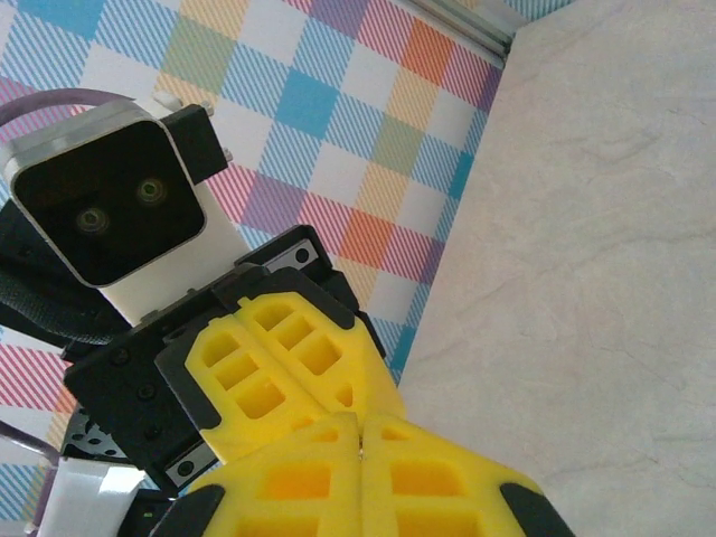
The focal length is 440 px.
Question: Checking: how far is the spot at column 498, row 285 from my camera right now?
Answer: approx. 62.5cm

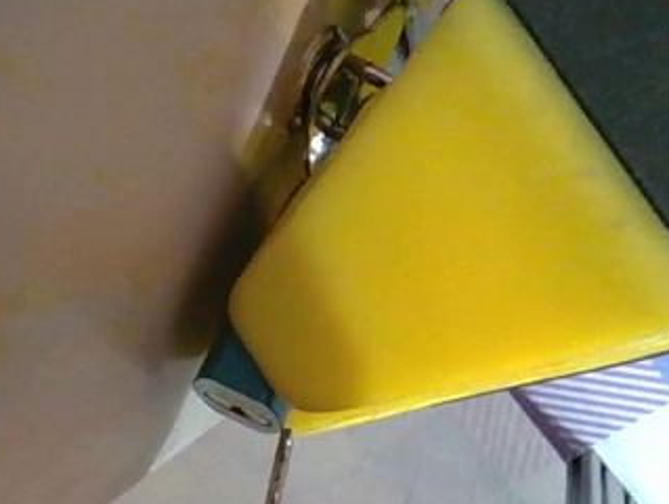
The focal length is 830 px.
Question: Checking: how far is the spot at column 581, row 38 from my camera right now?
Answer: approx. 7.7cm

